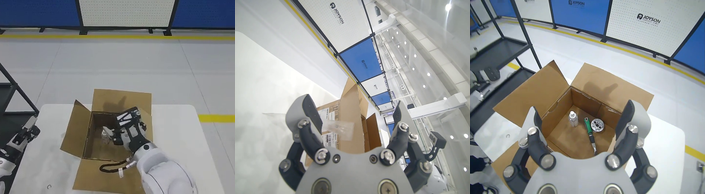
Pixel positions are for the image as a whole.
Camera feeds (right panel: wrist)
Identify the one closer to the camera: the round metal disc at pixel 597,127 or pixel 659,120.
The round metal disc at pixel 597,127
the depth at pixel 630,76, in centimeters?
Approx. 155.5cm
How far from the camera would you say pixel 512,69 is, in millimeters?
Approx. 1471mm
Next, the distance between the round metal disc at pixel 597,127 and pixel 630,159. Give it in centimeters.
Approx. 20.4cm
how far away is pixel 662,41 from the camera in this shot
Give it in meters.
Approx. 1.620m
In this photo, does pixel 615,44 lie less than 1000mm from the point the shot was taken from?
Nope
